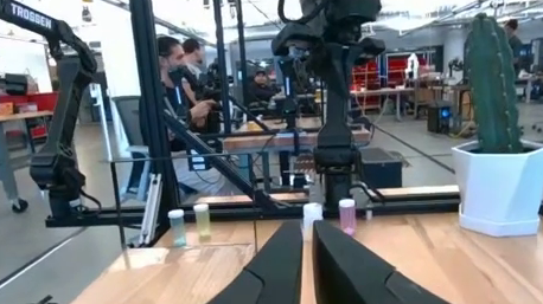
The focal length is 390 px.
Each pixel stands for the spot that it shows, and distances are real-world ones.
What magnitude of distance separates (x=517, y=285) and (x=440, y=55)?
5.43 metres

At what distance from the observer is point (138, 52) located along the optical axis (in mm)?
750

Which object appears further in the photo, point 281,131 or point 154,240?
point 281,131

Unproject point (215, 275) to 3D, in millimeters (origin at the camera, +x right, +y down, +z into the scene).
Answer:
(-70, 153, 466)

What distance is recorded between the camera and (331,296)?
3.35 inches

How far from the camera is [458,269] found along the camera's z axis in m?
0.53

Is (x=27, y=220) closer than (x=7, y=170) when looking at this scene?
Yes

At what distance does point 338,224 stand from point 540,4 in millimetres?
5932

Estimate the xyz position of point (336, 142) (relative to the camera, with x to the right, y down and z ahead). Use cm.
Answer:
(12.4, -1.8, 74.0)

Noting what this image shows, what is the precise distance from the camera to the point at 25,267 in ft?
8.81

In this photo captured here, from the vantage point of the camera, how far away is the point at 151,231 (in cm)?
72.6

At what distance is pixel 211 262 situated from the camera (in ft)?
1.66

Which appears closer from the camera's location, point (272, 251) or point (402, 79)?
point (272, 251)

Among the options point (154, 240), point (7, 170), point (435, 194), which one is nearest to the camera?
point (154, 240)

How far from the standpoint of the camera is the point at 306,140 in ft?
7.07

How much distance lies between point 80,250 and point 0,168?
6.306ft

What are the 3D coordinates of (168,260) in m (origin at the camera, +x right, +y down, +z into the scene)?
(-0.142, 0.151, 0.519)

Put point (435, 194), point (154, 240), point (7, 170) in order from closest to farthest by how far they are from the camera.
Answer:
point (154, 240) → point (435, 194) → point (7, 170)

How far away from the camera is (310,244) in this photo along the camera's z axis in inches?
25.96

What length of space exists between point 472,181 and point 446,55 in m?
5.25

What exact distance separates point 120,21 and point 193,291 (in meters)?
5.00

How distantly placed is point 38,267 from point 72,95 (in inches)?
93.95

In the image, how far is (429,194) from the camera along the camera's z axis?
816 millimetres
